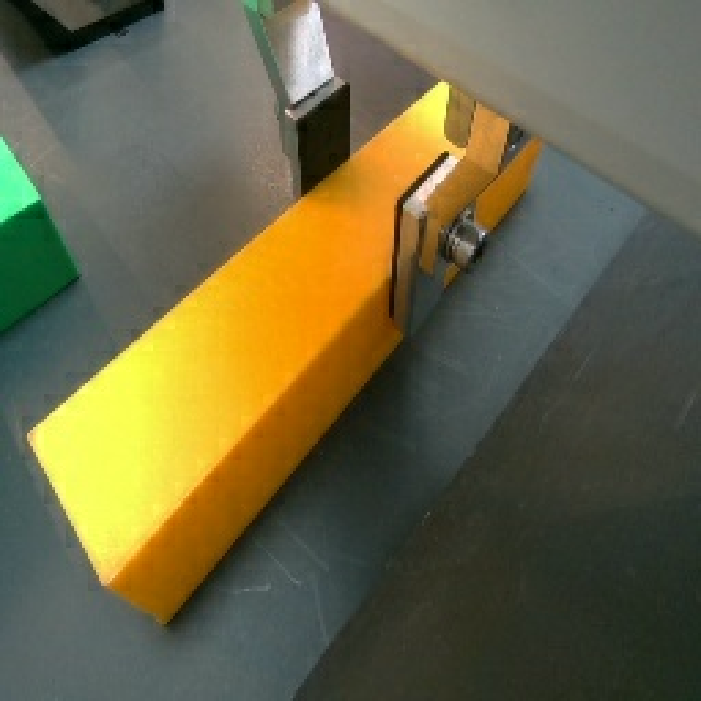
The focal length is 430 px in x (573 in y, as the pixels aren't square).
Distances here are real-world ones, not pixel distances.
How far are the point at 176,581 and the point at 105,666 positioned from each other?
0.089 feet

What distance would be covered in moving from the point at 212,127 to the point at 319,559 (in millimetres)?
167

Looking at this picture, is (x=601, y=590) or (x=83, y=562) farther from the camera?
(x=83, y=562)

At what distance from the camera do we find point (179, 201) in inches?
7.44

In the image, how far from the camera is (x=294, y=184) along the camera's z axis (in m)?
0.144

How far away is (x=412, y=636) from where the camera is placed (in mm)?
96

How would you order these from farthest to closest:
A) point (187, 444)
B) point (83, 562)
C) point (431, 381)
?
point (431, 381), point (83, 562), point (187, 444)

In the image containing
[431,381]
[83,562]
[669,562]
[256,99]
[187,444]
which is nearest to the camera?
[669,562]

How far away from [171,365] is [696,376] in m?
0.128

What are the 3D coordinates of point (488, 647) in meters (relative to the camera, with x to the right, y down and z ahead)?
(0.029, 0.044, 0.083)

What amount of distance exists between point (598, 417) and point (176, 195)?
0.174 metres

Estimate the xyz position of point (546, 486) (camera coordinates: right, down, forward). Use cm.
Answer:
(5.0, 2.5, 10.4)

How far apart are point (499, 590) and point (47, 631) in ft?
0.385

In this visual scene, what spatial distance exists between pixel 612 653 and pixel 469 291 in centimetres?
11.5

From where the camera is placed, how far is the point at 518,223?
189 millimetres

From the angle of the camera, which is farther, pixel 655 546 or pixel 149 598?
pixel 149 598

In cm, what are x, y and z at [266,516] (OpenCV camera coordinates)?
(-2.3, 3.8, 13.0)

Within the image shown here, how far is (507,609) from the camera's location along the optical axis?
87mm

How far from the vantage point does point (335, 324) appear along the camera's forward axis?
0.115 m

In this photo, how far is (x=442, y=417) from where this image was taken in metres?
0.146

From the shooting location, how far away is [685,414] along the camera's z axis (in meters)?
0.095

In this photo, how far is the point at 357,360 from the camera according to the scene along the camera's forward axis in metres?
0.131
